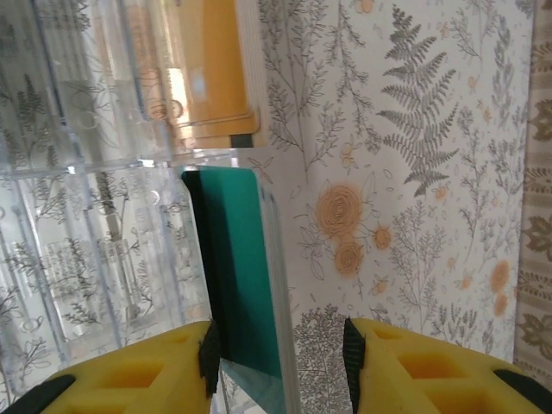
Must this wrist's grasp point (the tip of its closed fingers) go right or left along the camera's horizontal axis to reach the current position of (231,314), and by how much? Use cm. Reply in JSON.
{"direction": "left", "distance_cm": 1.9}

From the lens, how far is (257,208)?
95 mm

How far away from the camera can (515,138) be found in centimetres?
36.7

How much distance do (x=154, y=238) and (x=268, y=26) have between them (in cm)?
14.9

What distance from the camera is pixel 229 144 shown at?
102 mm

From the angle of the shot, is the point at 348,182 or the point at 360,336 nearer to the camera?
the point at 360,336

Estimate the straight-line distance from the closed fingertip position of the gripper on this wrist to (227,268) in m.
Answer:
0.034

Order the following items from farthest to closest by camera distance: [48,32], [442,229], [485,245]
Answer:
[485,245]
[442,229]
[48,32]

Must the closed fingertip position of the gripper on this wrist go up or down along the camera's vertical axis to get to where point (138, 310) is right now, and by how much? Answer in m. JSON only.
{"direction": "down", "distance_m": 0.027}

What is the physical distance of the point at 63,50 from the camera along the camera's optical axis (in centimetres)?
16.3

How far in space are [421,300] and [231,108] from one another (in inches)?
12.17

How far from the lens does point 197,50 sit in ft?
0.326

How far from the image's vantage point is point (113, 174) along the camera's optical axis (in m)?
0.183

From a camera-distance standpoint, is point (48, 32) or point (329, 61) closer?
point (48, 32)

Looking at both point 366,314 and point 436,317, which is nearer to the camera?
point 366,314

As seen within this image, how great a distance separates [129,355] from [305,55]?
8.36 inches

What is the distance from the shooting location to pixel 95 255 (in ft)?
0.607

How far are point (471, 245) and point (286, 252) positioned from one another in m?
0.231

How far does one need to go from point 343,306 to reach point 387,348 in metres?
0.221

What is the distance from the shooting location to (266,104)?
90 millimetres

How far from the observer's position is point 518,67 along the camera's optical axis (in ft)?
1.139

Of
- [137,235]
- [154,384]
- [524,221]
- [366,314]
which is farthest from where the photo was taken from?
[524,221]

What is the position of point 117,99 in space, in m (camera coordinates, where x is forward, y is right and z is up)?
(0.178, -0.086, 0.057)

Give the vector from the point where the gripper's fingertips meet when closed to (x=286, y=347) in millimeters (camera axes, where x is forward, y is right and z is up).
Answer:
(12, 1, -8)

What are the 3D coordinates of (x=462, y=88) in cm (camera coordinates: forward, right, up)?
(31.0, 17.1, 11.0)

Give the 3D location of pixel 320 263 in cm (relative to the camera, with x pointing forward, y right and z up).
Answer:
(26.3, 3.3, -4.4)

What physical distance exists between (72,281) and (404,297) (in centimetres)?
27.4
